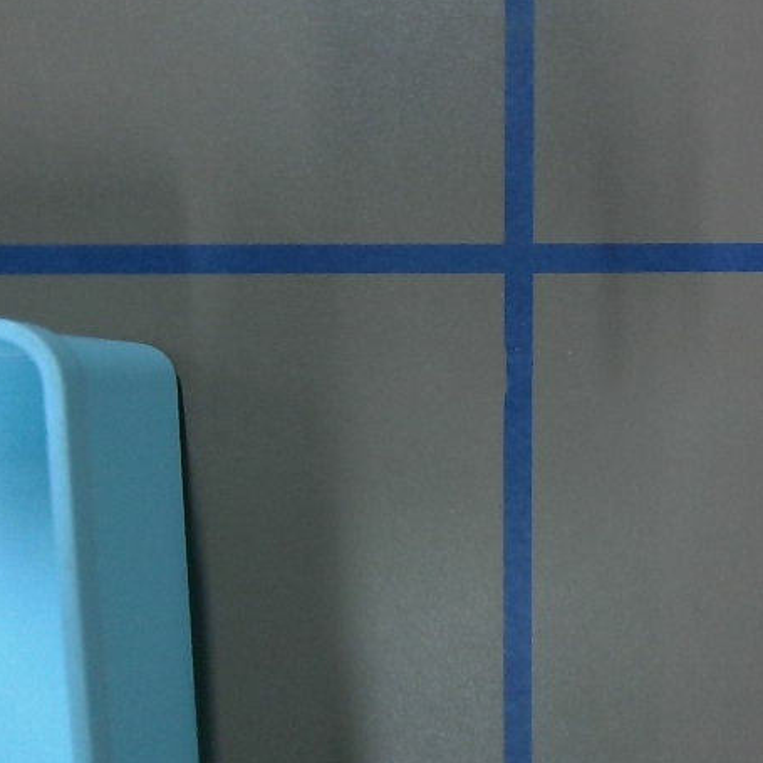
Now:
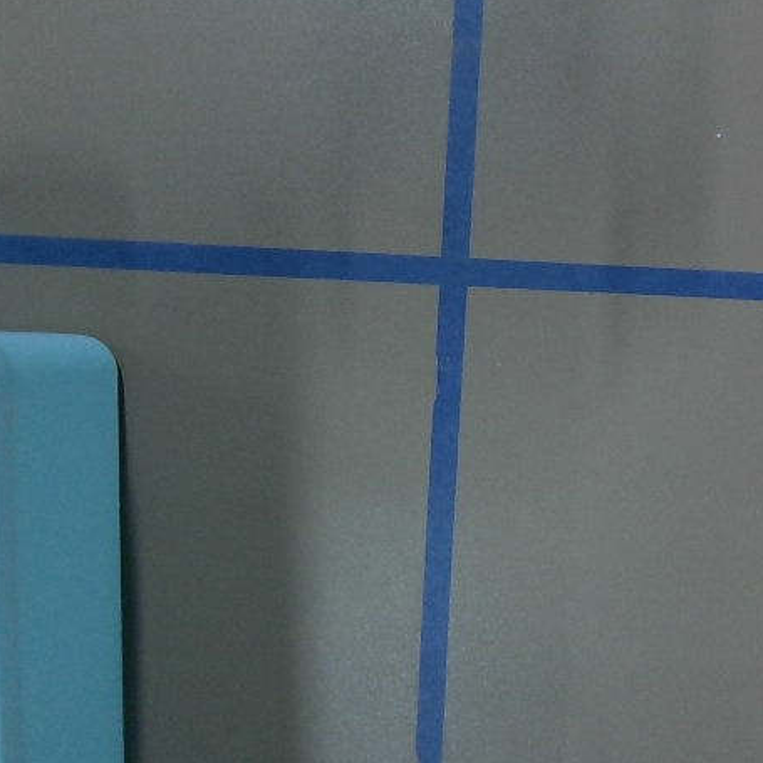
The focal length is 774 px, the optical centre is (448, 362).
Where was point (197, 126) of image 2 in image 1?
[246, 123]
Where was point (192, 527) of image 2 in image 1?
[259, 539]
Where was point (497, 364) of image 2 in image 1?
[568, 353]
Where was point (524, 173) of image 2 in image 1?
[585, 152]
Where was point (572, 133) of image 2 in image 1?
[634, 108]
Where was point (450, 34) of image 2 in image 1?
[502, 14]
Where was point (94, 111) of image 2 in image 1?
[141, 114]
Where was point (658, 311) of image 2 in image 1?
[733, 288]
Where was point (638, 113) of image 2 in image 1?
[700, 83]
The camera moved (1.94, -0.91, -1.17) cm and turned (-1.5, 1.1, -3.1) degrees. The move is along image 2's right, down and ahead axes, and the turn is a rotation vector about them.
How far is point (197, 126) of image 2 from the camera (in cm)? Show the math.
Same point in image 1: (246, 123)
Lens distortion: small
With the camera's turn undone = (246, 123) rotated by (1.5, -1.1, 3.1) degrees = (242, 88)
Parallax in x = 242 - 197 = 45 px
Pixels from centre = 242 - 448 = -206 px
Depth = (focal length * move right - pixels from centre * move ahead) / parallax = (774 * 1.94 - (-206) * (-1.17)) / 45 = (1501.56 - 241.02) / 45 = 1260.54 / 45 = 28.0 cm
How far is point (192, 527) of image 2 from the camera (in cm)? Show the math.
Same point in image 1: (259, 539)
Lens distortion: small
With the camera's turn undone = (259, 539) rotated by (1.5, -1.1, 3.1) degrees = (235, 508)
Parallax in x = 235 - 192 = 43 px
Pixels from centre = 235 - 448 = -213 px
Depth = (focal length * move right - pixels from centre * move ahead) / parallax = (774 * 1.94 - (-213) * (-1.17)) / 43 = (1501.56 - 249.21) / 43 = 1252.35 / 43 = 29.1 cm
